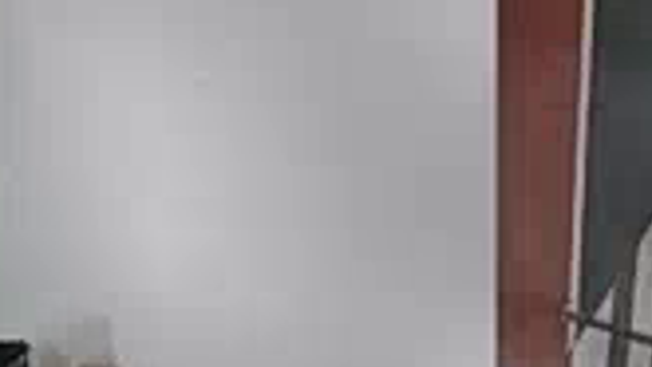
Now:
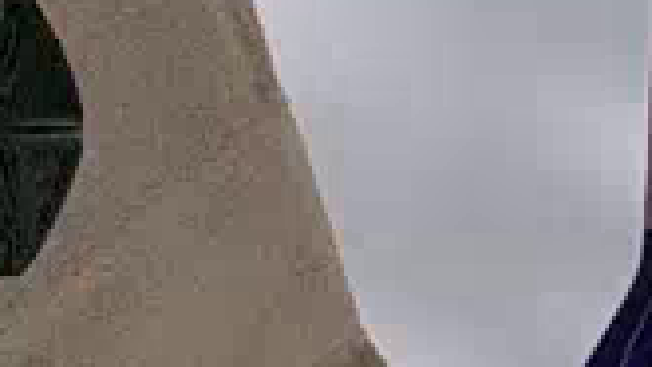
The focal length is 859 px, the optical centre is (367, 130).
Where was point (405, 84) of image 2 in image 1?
out of view
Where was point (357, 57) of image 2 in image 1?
out of view
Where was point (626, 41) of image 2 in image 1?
out of view
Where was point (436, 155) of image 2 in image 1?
out of view
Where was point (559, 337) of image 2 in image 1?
out of view
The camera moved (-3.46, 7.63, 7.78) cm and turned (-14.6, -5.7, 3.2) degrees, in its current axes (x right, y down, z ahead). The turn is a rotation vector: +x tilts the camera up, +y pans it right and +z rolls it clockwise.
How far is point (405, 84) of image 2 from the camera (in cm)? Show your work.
Same point in image 1: out of view, so can't triangulate
Depth ≈ 40.5 cm
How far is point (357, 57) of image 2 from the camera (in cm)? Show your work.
Same point in image 1: out of view, so can't triangulate
Depth ≈ 36.8 cm
